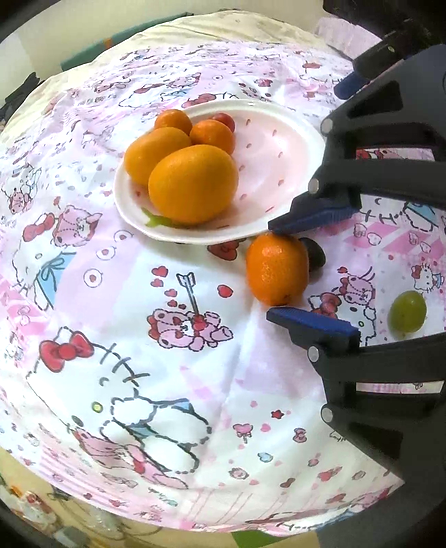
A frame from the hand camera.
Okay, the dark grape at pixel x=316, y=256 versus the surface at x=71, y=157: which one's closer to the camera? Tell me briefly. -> Closer: the dark grape at pixel x=316, y=256
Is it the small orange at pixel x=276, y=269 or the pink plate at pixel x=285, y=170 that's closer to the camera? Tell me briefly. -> The nearer one is the small orange.
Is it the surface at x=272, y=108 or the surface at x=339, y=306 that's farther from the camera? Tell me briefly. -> It's the surface at x=272, y=108.
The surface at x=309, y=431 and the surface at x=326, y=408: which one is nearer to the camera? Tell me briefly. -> The closer one is the surface at x=326, y=408.
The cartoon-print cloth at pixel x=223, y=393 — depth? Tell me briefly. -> The camera is 10.3 cm from the cartoon-print cloth at pixel x=223, y=393.
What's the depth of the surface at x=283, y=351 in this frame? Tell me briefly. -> The surface at x=283, y=351 sits about 11.5 cm away.
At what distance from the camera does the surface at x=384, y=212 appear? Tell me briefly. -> 14.3 cm from the camera.
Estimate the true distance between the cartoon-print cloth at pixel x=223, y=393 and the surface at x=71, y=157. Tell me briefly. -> Somewhere around 32.5 cm.
